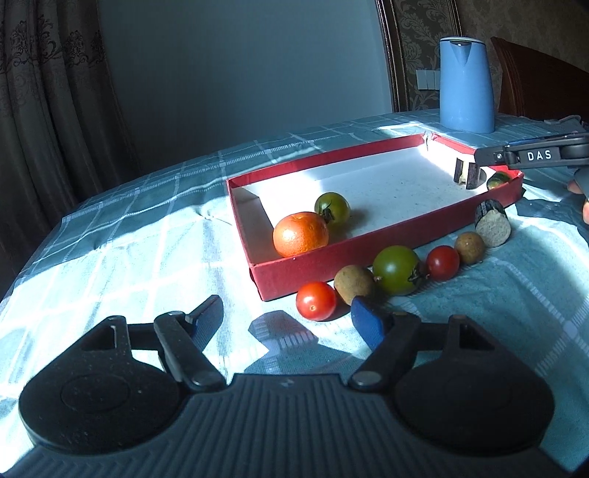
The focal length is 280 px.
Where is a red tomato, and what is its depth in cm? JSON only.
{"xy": [316, 301], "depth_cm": 16.2}
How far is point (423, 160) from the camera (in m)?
0.368
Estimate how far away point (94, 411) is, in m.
0.039
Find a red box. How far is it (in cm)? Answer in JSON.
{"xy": [331, 257], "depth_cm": 18.7}
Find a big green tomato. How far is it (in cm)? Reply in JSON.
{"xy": [397, 270], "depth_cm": 16.2}
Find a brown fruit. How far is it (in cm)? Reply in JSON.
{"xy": [355, 282], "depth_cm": 16.3}
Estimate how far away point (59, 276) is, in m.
0.271
